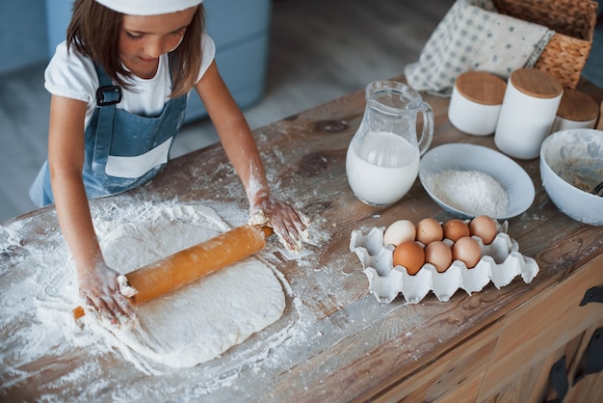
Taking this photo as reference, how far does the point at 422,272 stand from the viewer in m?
1.08

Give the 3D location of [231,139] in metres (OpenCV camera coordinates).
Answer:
(-0.14, -0.12, 1.27)

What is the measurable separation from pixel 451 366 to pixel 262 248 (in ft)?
1.28

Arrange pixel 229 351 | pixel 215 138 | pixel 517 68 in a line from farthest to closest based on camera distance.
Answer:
pixel 215 138
pixel 517 68
pixel 229 351

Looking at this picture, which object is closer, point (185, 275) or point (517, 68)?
point (185, 275)

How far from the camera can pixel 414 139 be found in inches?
48.2

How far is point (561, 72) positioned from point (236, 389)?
1150mm

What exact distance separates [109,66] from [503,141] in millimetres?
882

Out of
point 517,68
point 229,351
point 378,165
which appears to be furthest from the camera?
point 517,68

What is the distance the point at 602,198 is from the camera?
1.23m

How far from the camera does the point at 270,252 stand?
1.16m

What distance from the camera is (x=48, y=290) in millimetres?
1027

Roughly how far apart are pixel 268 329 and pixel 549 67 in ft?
3.35

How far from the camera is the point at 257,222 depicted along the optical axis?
3.74ft

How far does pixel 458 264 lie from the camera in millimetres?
1090

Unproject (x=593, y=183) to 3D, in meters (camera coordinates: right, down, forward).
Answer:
(0.63, -0.04, 1.38)

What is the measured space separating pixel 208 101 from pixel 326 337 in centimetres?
54

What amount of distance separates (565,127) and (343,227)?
2.04 ft

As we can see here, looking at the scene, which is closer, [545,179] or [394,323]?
[394,323]

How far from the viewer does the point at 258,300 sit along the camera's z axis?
1.05 m

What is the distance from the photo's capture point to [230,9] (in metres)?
2.38

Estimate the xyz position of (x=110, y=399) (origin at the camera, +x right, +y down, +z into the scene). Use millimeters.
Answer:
(-268, 277, 890)

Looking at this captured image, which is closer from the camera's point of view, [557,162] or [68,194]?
[68,194]
